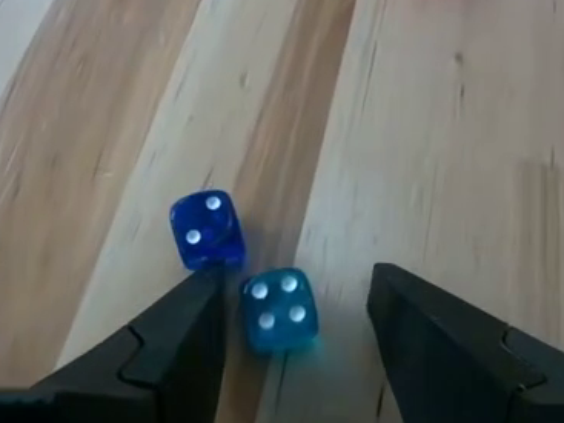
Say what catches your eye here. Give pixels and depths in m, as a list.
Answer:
- light blue die [282, 311]: 0.091 m
- dark blue die [206, 229]: 0.093 m

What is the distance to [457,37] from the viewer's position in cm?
12.0

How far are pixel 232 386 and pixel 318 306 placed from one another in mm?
22

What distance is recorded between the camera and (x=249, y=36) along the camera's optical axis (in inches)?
4.76

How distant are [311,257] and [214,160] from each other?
3.0cm

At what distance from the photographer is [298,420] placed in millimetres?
90

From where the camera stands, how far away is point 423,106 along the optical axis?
113 mm

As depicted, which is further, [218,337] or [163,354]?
[218,337]

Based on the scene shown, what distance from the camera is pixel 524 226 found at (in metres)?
0.104

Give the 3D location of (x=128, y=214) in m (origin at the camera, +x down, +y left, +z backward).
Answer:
(0.001, 0.033, -0.104)

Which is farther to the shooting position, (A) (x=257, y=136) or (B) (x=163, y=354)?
(A) (x=257, y=136)

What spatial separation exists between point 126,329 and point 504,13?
0.113 metres

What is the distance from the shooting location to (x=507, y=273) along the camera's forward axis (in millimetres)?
101

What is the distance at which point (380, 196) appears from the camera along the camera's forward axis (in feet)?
0.346

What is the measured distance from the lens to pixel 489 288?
10.0 centimetres

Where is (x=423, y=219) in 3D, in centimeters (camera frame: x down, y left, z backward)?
(0.2, -2.9, -10.4)

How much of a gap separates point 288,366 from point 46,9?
0.106m

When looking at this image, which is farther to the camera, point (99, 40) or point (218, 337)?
point (99, 40)
